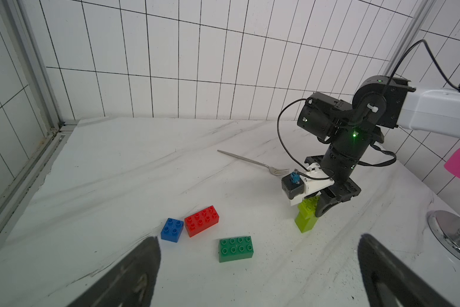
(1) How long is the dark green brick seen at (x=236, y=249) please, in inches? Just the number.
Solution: 2.5
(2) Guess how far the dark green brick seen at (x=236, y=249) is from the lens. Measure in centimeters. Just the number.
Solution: 36.8
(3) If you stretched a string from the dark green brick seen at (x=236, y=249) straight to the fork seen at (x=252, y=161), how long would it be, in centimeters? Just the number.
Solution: 24.1
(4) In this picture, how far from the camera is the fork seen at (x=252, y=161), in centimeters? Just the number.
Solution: 57.5
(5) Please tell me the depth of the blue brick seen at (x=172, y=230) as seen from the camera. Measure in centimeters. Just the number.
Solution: 36.5
